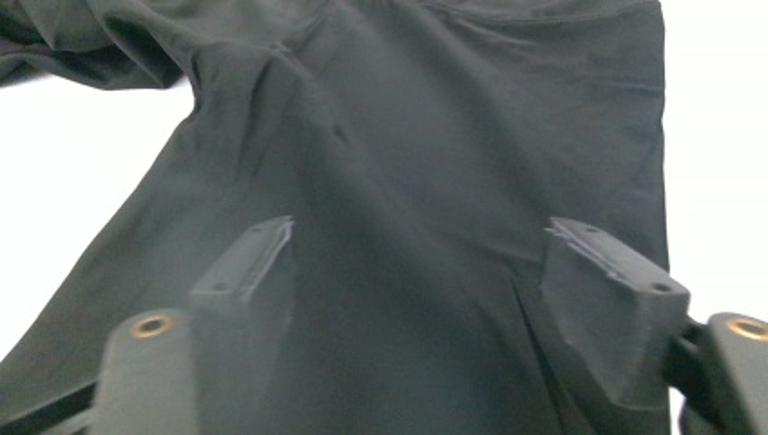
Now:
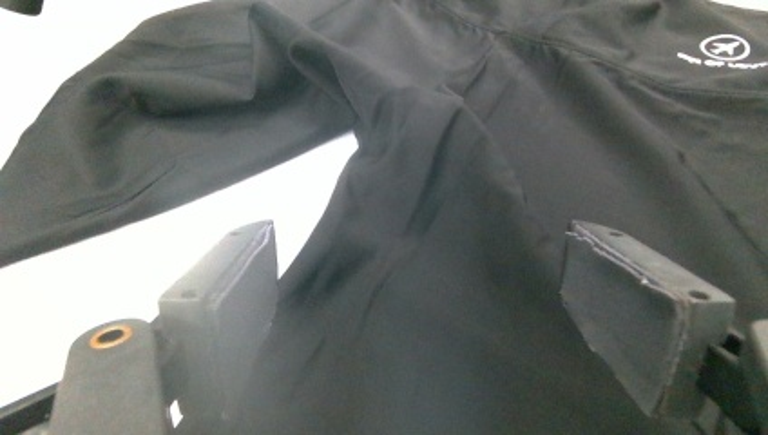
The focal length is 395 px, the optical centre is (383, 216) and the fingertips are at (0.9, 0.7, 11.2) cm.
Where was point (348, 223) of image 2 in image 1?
[175, 175]
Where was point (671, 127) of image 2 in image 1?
[492, 56]
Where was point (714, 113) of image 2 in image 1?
[530, 39]
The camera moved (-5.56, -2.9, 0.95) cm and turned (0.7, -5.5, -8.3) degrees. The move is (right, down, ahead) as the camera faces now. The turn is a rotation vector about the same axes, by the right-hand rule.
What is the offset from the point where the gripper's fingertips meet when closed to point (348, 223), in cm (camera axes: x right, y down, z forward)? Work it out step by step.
Match in image 1: (175, 175)
Lens distortion: small
With the camera's turn undone = (175, 175) rotated by (-0.7, 5.5, 8.3) degrees = (229, 156)
Shift in x = 229 - 348 = -119 px
Pixels from centre = 229 - 383 = -154 px
Depth = (focal length · move right - pixels from centre · move ahead) / shift = (395 · (-5.56) - (-154) · 0.95) / (-119) = (-2196.2 - (-146.3)) / (-119) = -2049.9 / (-119) = 17.2 cm
Right of the camera = (x - centre x) · depth / focal length = (348 - 383) · 17.2 / 395 = -1.5 cm
Down from the camera = (y - centre y) · depth / focal length = (223 - 216) · 17.2 / 395 = 0.3 cm
Offset = (right, down, depth) - fingertips = (-1.5, 0.3, 17.2) - (0.9, 0.7, 11.2) = (-2.4, -0.4, 6.0) cm
Is that point where the fingertips would close? no
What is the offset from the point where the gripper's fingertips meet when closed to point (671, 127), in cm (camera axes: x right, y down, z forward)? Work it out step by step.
Match in image 1: (492, 56)
Lens distortion: small
With the camera's turn undone = (492, 56) rotated by (-0.7, 5.5, 8.3) degrees = (556, 77)
Shift in x = 556 - 671 = -115 px
Pixels from centre = 556 - 383 = 173 px
Depth = (focal length · move right - pixels from centre · move ahead) / shift = (395 · (-5.56) - 173 · 0.95) / (-115) = (-2196.2 - 164.35) / (-115) = -2360.55 / (-115) = 20.5 cm
Right of the camera ≈ 15.1 cm
Down from the camera ≈ -4.7 cm
Offset = (right, down, depth) - fingertips = (15.1, -4.7, 20.5) - (0.9, 0.7, 11.2) = (14.2, -5.4, 9.3) cm
Is that point where the fingertips would close? no
